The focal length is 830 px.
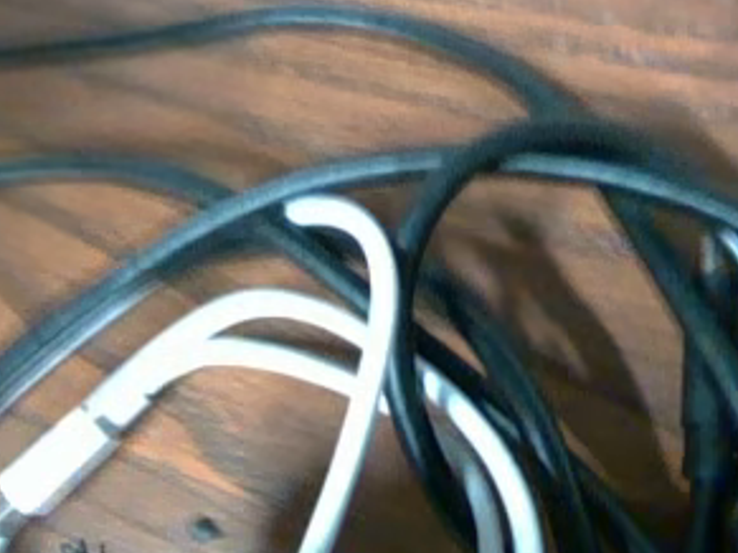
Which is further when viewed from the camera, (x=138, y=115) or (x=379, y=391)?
(x=138, y=115)

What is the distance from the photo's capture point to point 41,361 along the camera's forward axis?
0.471 feet

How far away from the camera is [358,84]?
0.144m

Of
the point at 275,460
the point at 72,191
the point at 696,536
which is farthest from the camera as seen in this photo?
the point at 72,191

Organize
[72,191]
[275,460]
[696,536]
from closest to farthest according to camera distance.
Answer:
[696,536] → [275,460] → [72,191]

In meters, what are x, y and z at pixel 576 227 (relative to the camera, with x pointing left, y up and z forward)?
(-0.031, 0.007, 0.123)

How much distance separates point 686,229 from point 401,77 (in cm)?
5.4

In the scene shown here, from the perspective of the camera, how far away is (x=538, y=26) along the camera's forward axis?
0.137 meters

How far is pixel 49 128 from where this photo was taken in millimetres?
162

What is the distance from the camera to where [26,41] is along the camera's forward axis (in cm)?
17.2

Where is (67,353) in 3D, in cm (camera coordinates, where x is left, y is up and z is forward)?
(5.2, -1.3, 14.3)

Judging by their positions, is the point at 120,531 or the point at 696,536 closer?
the point at 696,536

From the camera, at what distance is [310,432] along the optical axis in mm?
124

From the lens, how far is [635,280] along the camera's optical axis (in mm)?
118

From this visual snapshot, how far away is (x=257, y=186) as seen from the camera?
0.136 meters

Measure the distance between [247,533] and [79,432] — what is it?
0.109ft

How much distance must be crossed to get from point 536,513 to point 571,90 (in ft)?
0.219

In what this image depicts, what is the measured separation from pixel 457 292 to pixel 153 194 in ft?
0.199

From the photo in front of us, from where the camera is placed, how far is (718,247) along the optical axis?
0.108 meters

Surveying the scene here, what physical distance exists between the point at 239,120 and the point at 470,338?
0.061m

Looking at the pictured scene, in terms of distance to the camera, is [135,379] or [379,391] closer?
[379,391]

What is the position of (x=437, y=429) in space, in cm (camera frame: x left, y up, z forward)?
(-0.9, -2.1, 11.1)

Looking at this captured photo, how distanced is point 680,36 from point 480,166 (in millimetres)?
40
